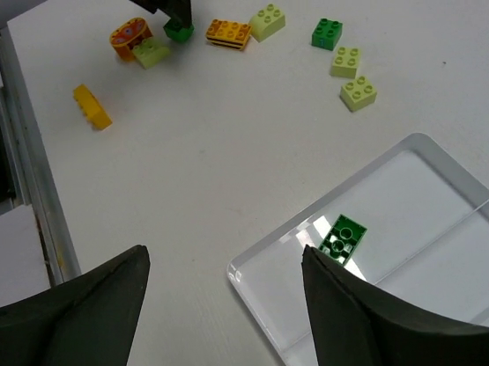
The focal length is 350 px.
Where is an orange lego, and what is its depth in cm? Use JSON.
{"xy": [226, 34], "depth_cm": 49.1}
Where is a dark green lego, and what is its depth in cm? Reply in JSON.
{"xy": [346, 233], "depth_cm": 37.0}
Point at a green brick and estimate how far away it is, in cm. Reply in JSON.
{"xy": [180, 34], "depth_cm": 51.4}
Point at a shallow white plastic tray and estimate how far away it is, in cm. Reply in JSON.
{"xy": [440, 245], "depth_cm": 36.1}
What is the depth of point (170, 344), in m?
0.378
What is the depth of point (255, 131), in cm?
45.2
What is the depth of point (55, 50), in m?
0.578
